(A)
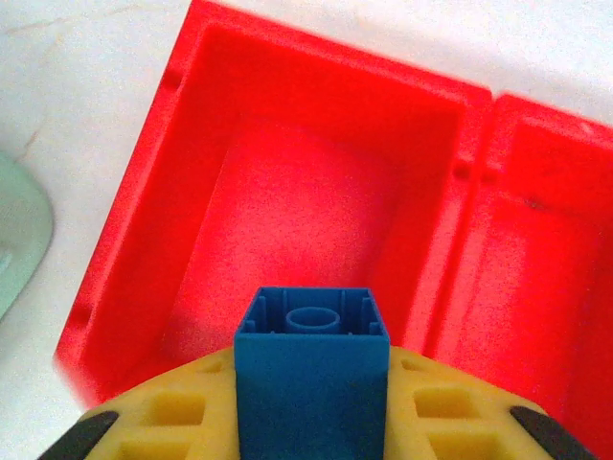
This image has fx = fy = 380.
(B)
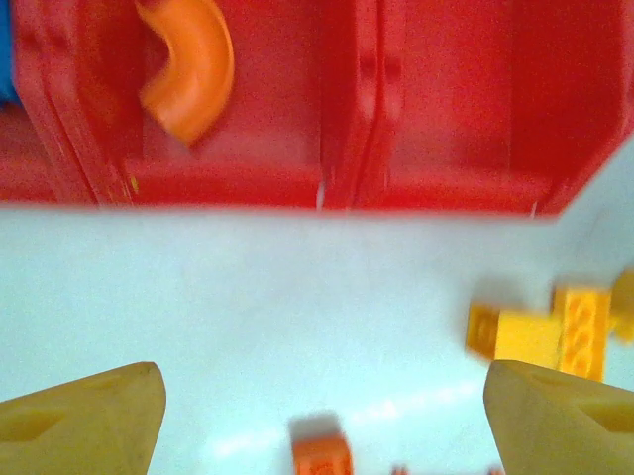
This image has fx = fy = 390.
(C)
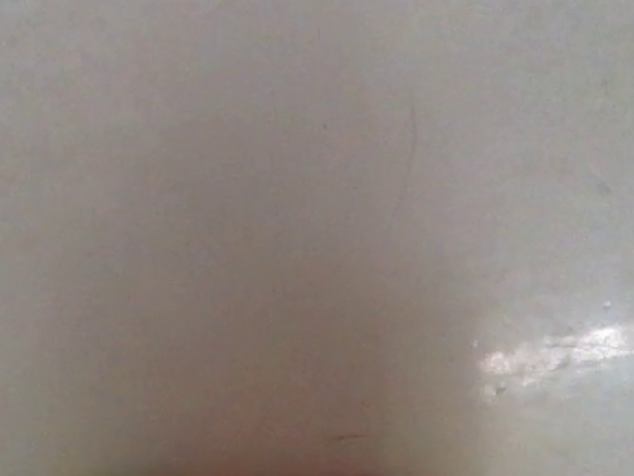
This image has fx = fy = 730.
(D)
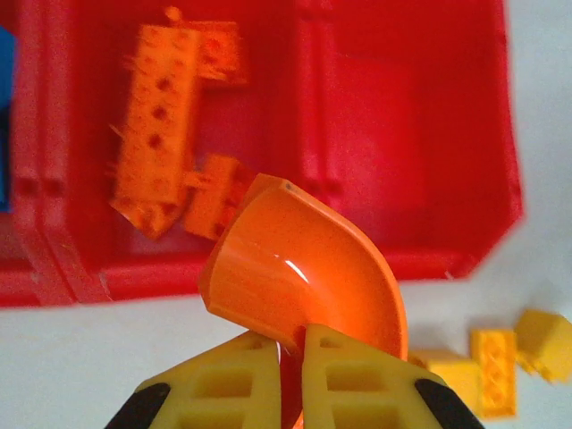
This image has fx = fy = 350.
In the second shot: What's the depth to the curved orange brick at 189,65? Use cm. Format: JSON {"value_cm": 18.9}
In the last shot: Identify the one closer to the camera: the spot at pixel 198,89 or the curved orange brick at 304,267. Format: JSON {"value": "curved orange brick at 304,267"}
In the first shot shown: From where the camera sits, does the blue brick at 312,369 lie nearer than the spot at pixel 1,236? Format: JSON {"value": true}
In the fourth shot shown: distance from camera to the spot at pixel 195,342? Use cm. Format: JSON {"value_cm": 22.5}
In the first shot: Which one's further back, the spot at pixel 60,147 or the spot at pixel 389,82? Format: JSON {"value": "spot at pixel 60,147"}
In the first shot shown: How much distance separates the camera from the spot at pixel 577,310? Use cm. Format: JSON {"value_cm": 20.7}
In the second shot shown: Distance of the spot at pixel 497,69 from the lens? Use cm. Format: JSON {"value_cm": 24.0}
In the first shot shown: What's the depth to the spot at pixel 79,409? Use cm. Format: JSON {"value_cm": 19.9}
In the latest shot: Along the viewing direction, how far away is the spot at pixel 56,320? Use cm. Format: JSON {"value_cm": 20.8}
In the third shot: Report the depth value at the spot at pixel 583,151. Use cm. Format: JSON {"value_cm": 8.9}
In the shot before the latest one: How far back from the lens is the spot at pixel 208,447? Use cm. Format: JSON {"value_cm": 9.4}
